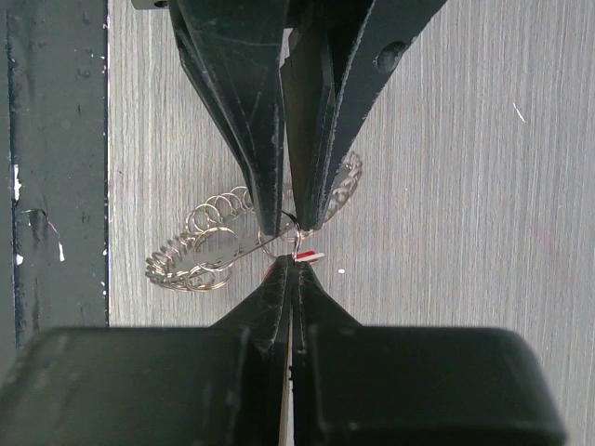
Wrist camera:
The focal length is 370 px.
depth excess of the point at (390, 203) over the point at (86, 100) - 69 mm
far object the point at (548, 268) vs the point at (165, 341) - The point at (548, 268)
estimated 3D distance, the point at (390, 203) to the point at (165, 341) - 313 mm
